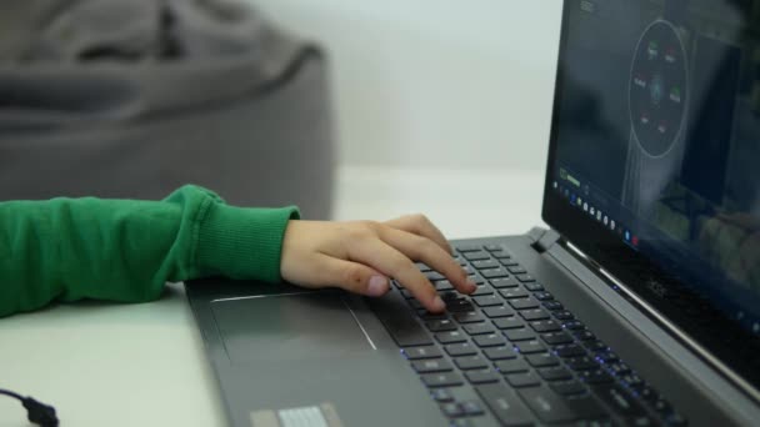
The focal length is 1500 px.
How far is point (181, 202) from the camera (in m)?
0.785
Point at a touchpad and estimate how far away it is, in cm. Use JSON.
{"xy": [289, 327], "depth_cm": 71.5}
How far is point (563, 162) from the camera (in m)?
0.801
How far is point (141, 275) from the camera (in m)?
0.757
